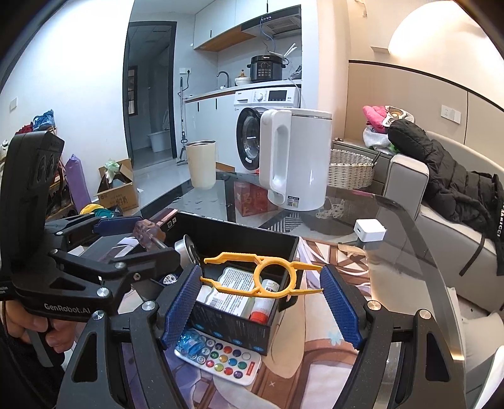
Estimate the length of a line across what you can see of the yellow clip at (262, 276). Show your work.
True span ≈ 2.6 cm
Edge pixels: (259, 297), (265, 256)
Span in pixels = √((265 - 259)² + (297 - 256)²) = 41 px
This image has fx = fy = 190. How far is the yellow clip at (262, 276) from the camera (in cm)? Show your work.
Depth = focal length · true span / span in pixels = 190 · 2.6 / 41 = 12.0 cm
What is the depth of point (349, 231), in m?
0.357
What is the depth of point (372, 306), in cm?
6.9
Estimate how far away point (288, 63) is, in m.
1.227
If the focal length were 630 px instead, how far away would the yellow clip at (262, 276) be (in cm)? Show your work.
Depth = focal length · true span / span in pixels = 630 · 2.6 / 41 = 40.0 cm
